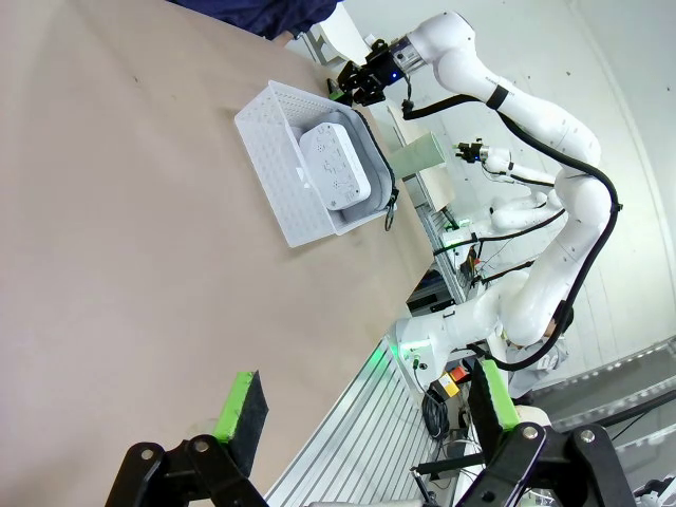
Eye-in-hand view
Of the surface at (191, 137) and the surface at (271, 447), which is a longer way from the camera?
The surface at (191, 137).
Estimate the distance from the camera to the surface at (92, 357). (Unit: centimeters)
23 cm.
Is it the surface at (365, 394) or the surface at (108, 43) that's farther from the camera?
The surface at (365, 394).
